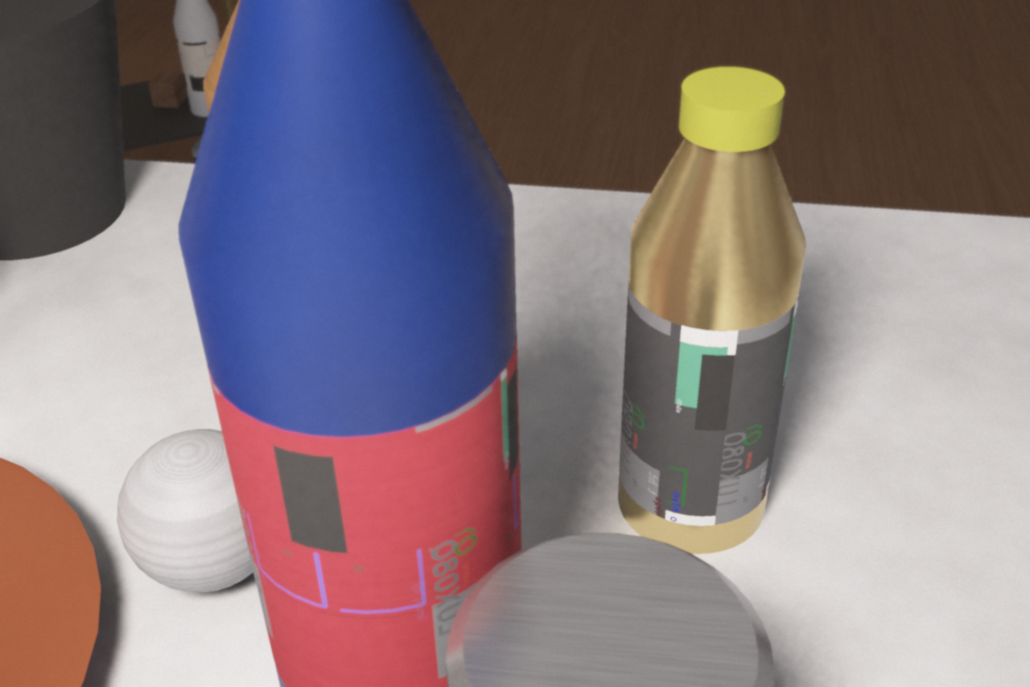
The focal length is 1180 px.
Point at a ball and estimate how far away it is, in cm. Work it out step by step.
Pixel: (184, 514)
Endpoints: (161, 440), (195, 591)
Span in pixels = √((195 - 161)² + (591 - 440)²) = 155 px
Physical span ≈ 5.2 cm
Depth = focal length × physical span / span in pixels = 1180 × 5.2 / 155 = 39.6 cm
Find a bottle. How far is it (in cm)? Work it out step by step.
Pixel: (710, 320)
Endpoints: (628, 297), (794, 322)
Span in pixels = √((794 - 628)² + (322 - 297)²) = 168 px
Physical span ≈ 5.4 cm
Depth = focal length × physical span / span in pixels = 1180 × 5.4 / 168 = 37.9 cm
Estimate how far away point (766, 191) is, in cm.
35.5
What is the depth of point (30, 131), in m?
0.549
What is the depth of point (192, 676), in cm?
39.2
